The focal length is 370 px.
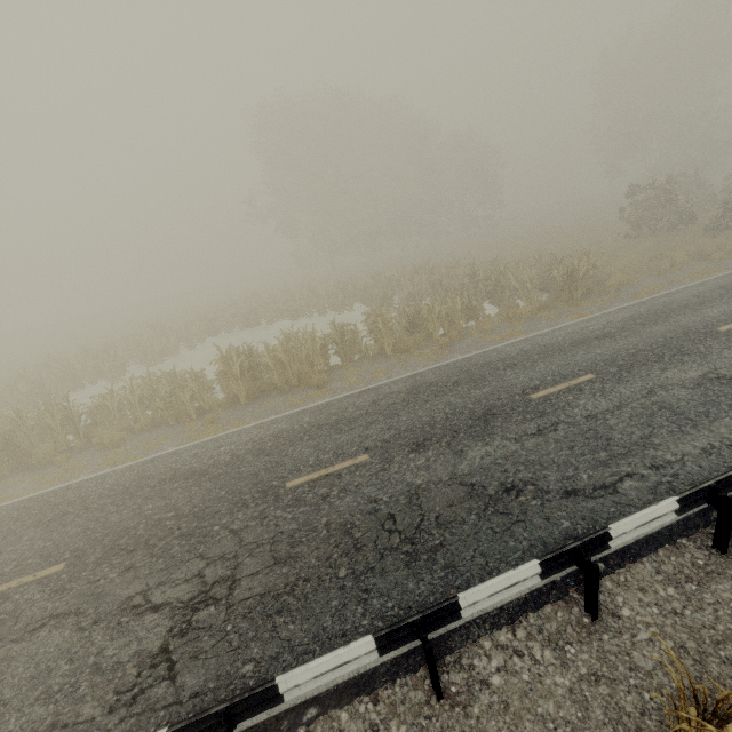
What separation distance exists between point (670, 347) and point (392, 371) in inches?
299

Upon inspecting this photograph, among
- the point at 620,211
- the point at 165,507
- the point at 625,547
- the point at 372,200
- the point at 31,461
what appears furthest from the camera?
the point at 372,200

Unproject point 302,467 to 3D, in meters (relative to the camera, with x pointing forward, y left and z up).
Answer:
(7.89, 1.37, -2.18)

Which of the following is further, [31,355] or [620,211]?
[31,355]

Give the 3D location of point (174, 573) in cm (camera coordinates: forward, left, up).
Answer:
(592, 310, -336)

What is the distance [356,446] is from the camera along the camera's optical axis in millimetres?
8195

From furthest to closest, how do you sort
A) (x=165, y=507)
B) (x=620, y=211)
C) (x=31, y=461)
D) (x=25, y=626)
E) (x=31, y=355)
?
(x=31, y=355)
(x=620, y=211)
(x=31, y=461)
(x=165, y=507)
(x=25, y=626)

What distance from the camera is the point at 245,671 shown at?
4.40 meters

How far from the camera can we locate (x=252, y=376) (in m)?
13.1

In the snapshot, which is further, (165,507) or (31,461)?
(31,461)

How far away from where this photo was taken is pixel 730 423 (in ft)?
21.4

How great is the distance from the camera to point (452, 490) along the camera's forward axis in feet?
20.9

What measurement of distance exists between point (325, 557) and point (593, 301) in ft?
47.3

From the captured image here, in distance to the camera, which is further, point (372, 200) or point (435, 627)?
point (372, 200)

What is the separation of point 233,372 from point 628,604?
441 inches

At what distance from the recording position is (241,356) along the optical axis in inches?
506

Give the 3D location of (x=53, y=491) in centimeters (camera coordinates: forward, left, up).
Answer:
(941, 805, -322)

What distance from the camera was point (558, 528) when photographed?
5309 millimetres
